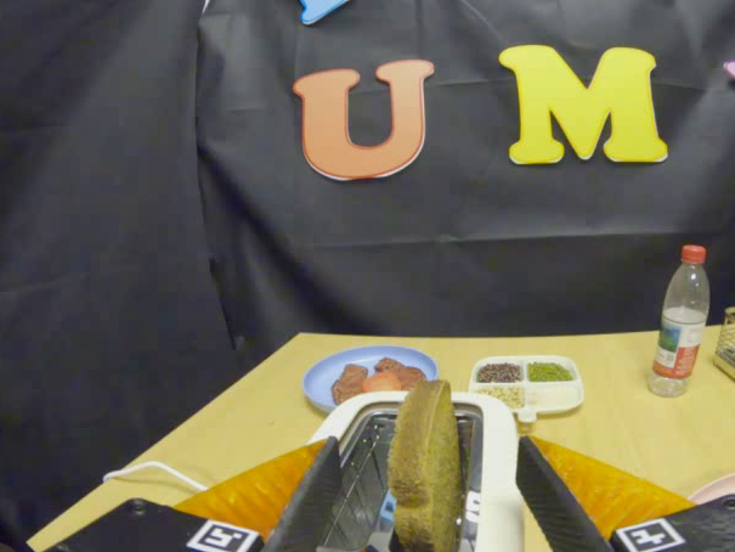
The spot at 247,94 lies at roughly 78.0 cm from the camera.
The distance between the camera and the spot at 665,63 comes out to 54.9 cm.
The spot at 712,428 has a depth from the camera of 29.0 cm.
The distance between the lens and the spot at 678,322 is 37.0 cm.
The range from the camera to the spot at 576,119 is 66.1 cm.
The depth at the spot at 498,344 is 68.1 cm.
The depth at the spot at 657,118 is 59.9 cm.
The segment joining the spot at 712,428 and the spot at 247,94 has a length of 109.2 cm.
